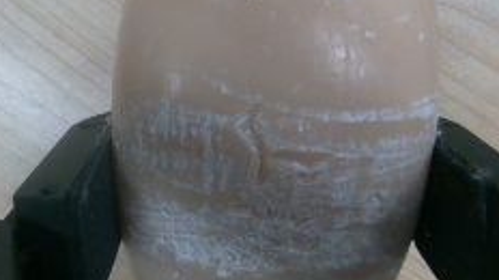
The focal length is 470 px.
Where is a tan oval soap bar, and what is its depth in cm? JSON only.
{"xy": [276, 74], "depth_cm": 6.7}
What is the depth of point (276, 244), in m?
0.076
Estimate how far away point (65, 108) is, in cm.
12.6
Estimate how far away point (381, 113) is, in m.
0.070
